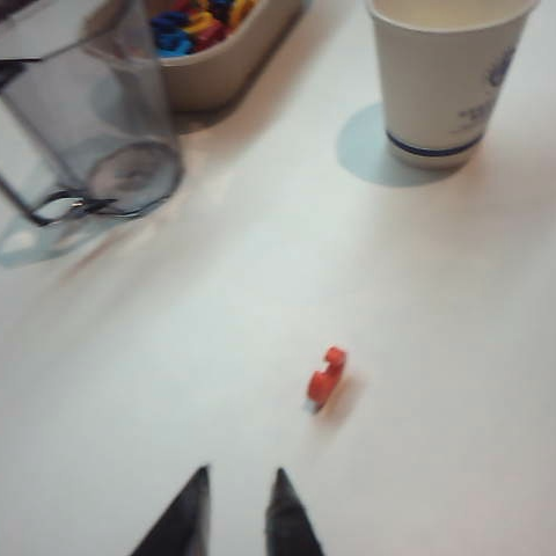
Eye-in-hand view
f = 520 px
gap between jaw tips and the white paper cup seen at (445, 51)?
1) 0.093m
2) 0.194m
2
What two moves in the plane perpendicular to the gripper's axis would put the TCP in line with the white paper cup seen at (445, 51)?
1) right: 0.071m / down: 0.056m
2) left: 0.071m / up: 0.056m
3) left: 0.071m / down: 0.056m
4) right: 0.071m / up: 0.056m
4
